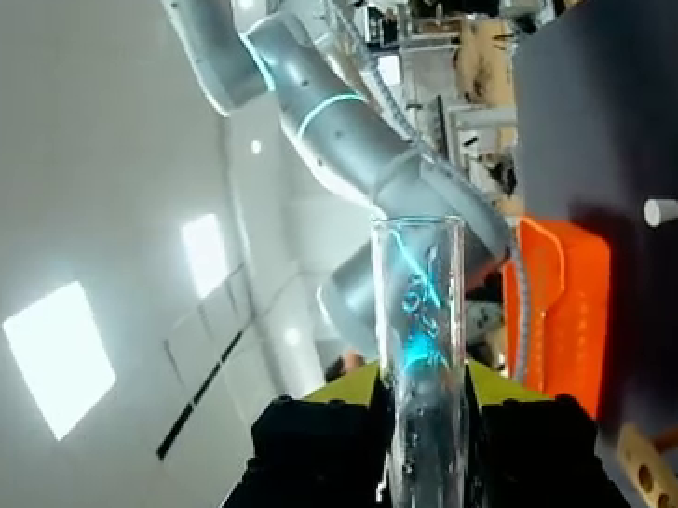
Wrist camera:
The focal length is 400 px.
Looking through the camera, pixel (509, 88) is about two hundred sixty-four centimetres away.
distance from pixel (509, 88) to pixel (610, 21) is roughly two hundred eighty centimetres
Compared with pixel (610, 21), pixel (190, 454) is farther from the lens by two hundred fifteen centimetres.
